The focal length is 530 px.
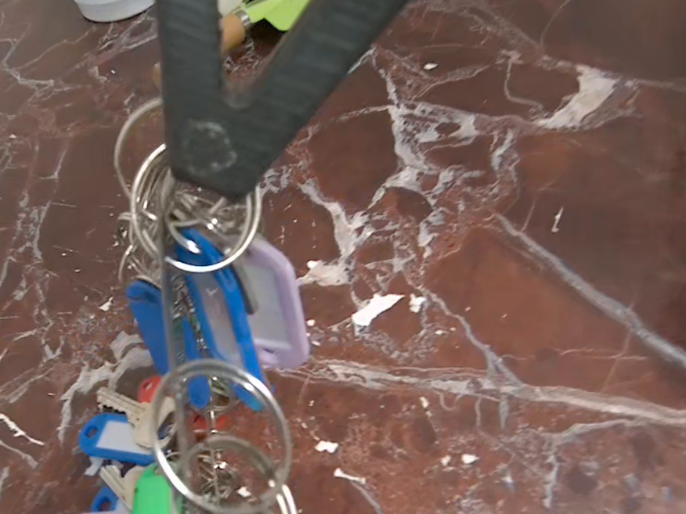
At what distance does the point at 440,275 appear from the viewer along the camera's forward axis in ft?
0.966

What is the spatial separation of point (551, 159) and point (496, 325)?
0.382 ft

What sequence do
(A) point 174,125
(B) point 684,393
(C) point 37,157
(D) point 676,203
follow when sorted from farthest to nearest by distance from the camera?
(C) point 37,157, (D) point 676,203, (B) point 684,393, (A) point 174,125

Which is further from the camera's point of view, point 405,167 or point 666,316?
point 405,167

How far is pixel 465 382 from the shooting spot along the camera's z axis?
256 mm

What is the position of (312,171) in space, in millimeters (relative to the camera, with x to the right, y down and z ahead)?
(-23, -50, 347)

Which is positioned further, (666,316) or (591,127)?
(591,127)

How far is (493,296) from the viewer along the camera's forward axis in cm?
28.7

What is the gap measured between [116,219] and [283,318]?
0.246 meters

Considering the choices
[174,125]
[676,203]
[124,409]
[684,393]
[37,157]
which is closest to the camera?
[174,125]

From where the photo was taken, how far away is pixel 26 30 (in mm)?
491

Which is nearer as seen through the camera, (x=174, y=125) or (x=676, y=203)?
(x=174, y=125)

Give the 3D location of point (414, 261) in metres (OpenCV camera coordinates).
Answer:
(0.033, 0.003, 0.300)

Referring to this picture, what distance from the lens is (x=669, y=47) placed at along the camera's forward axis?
415 mm

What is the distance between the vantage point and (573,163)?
347 mm

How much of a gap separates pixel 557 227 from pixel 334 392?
14.5cm

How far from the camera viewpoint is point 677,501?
9.05 inches

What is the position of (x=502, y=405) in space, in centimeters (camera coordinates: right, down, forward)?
(6.3, 6.0, 25.0)

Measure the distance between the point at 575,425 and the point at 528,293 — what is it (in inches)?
2.50

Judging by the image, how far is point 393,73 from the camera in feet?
1.349

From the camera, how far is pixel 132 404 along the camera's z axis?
23.3 cm

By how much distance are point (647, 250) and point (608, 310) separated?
0.136ft

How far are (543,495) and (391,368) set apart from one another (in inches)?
2.85
